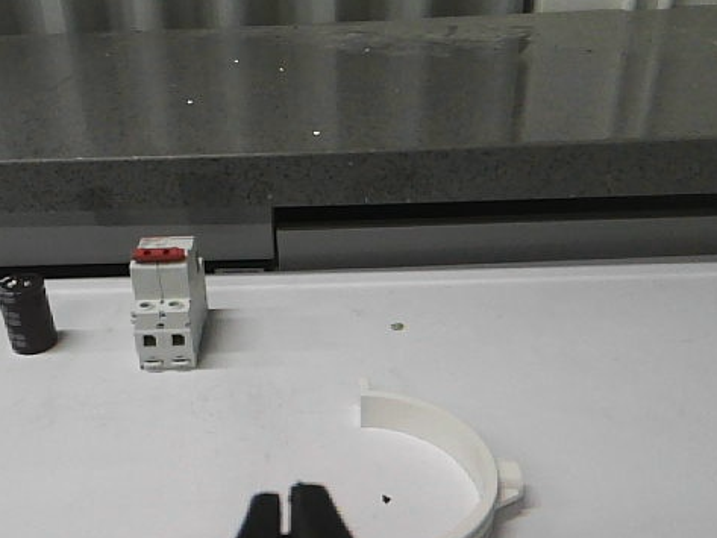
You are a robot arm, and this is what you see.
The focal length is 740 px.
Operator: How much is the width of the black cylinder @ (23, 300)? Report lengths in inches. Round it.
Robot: Measured across, the black cylinder @ (23, 300) comes to 1 in.
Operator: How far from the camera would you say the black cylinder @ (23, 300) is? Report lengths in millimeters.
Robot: The distance from the camera to the black cylinder @ (23, 300) is 476 mm.
